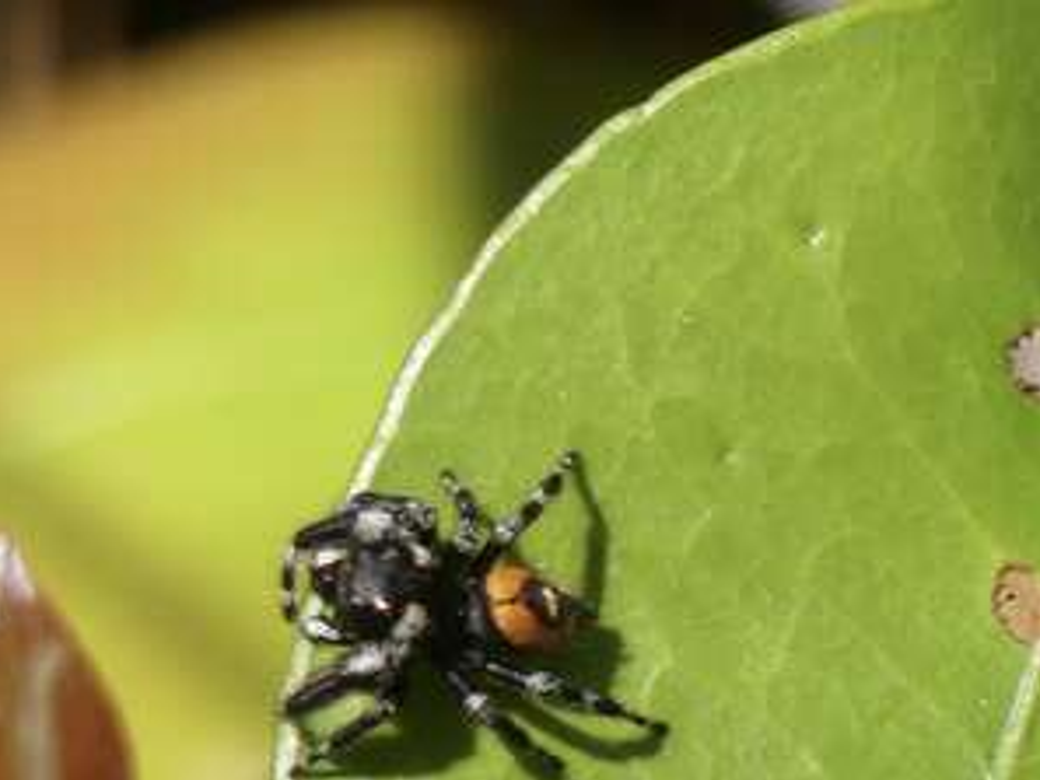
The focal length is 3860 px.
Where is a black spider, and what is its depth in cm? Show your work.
Position in the image: (432, 613)
Opposite edges: (281, 578), (663, 725)
Size in the image = √((663 - 281)² + (725 - 578)²) = 409 px
Real size ≈ 1.0 cm
Distance from the camera = focal length · real size / size in the image = 3860 · 1.0 / 409 = 9.4 cm
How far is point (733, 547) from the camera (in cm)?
8.4
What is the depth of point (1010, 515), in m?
0.085
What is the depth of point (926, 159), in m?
0.085
